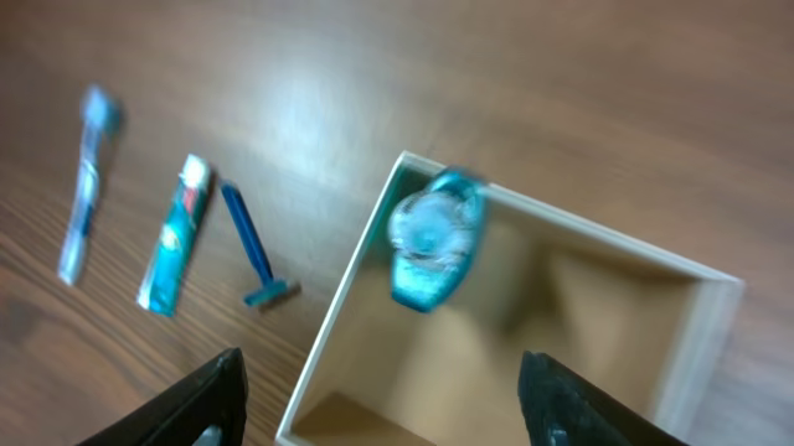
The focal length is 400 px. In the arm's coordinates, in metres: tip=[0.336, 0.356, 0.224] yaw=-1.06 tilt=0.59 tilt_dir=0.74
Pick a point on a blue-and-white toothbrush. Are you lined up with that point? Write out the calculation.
Blue-and-white toothbrush: pixel (101, 107)
Spot straight below the gripper: (437, 306)
Error right in the picture ≈ -0.330 m
Error up in the picture ≈ 0.188 m
Picture right, in the arm's axes = (cos(yaw), sin(yaw)) = (cos(-1.06), sin(-1.06)) = (0.489, -0.872)
Picture up, in the arm's axes = (-sin(yaw), cos(yaw)) = (0.872, 0.489)
Move = error right × picture right + error up × picture up = -0.330 × (0.489, -0.872) + 0.188 × (0.872, 0.489) = (0.003, 0.380) m
Goal = tip + move = (0.336, 0.356) + (0.003, 0.380) = (0.339, 0.736) m
Distance to move = √(0.003² + 0.380²) = 0.380 m
Lined up (within 0.02 m)? 0.380 ≥ 0.02, so no
